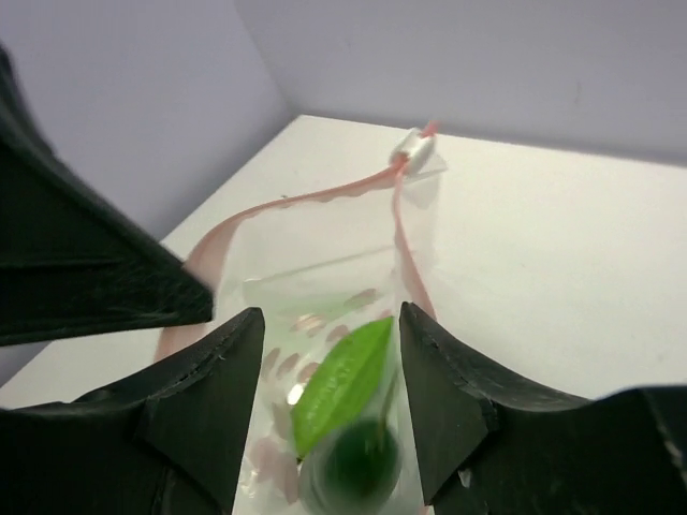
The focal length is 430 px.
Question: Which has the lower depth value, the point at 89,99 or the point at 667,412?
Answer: When the point at 89,99 and the point at 667,412 are compared by distance to the camera, the closer is the point at 667,412.

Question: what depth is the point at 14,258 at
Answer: The distance between the camera and the point at 14,258 comes out to 12.7 centimeters.

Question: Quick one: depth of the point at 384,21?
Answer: Looking through the camera, the point at 384,21 is about 51.5 centimeters away.

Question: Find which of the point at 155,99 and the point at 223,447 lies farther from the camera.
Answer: When the point at 155,99 and the point at 223,447 are compared by camera distance, the farther is the point at 155,99.

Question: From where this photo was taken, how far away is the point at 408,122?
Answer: The range from the camera to the point at 408,122 is 62.4 centimeters.

